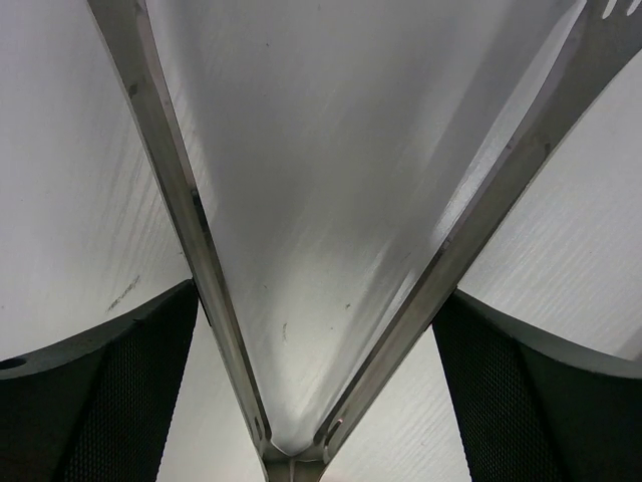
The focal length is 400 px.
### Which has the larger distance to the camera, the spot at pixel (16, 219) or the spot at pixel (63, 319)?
the spot at pixel (63, 319)

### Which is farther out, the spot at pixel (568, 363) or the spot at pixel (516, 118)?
the spot at pixel (516, 118)

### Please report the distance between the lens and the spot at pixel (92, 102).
11.7 cm

